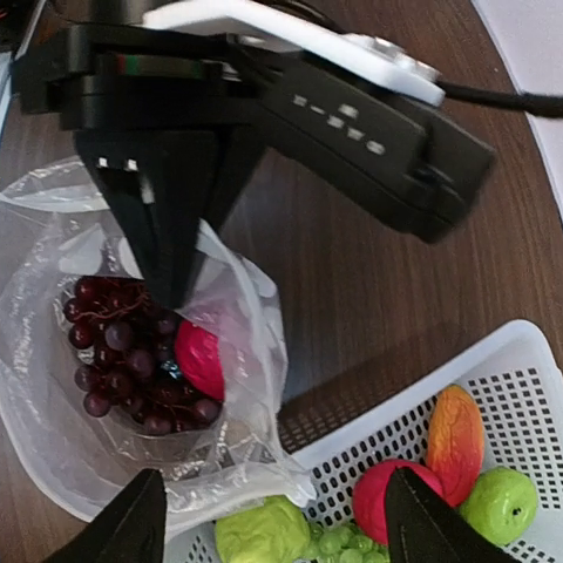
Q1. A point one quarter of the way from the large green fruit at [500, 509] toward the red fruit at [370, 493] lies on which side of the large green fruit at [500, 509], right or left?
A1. Left

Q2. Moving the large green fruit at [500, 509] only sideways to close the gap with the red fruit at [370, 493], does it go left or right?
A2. Left

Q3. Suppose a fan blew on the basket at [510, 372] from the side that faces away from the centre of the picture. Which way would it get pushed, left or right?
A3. Left

